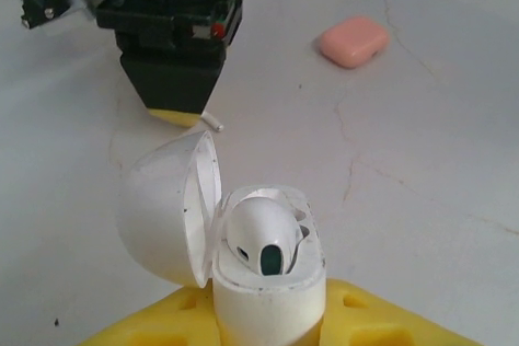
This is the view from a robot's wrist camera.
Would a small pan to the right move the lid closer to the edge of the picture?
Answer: yes
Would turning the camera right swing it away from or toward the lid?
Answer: away from
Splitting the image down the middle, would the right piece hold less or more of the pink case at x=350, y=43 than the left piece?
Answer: more
